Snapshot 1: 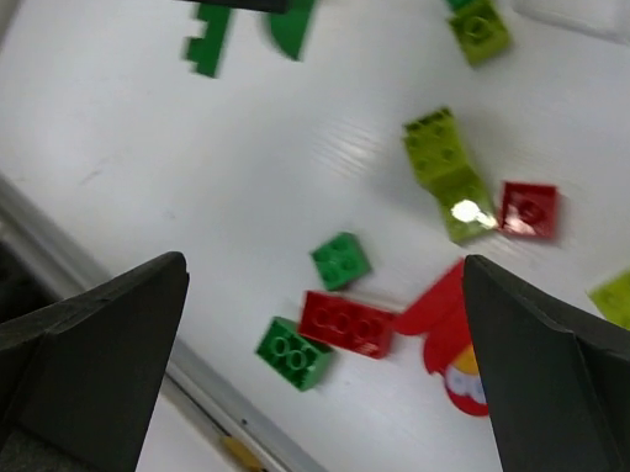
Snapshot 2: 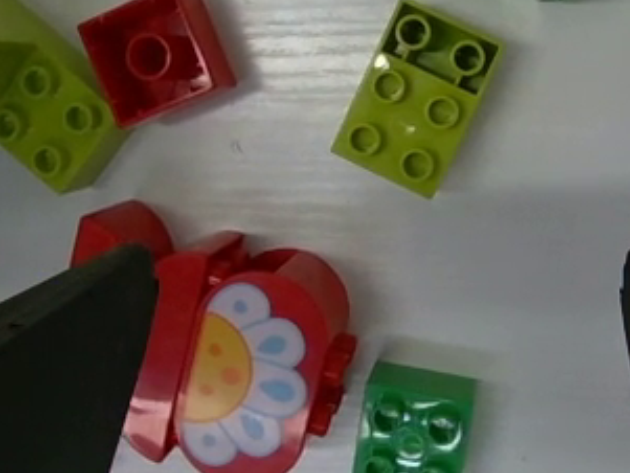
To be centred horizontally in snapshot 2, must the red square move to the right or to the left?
right
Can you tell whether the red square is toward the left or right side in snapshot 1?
right
